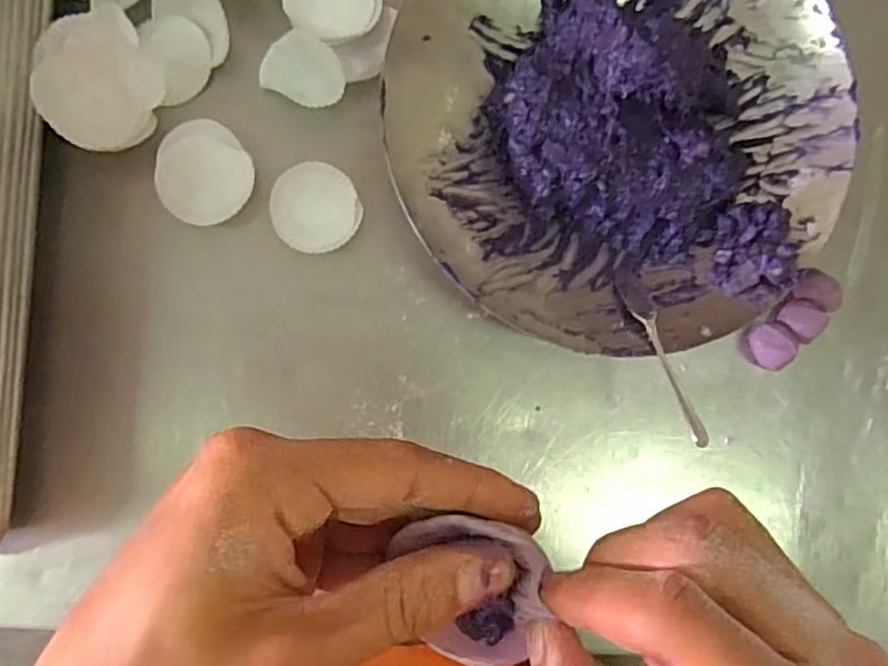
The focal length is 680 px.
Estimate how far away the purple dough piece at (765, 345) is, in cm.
49.8
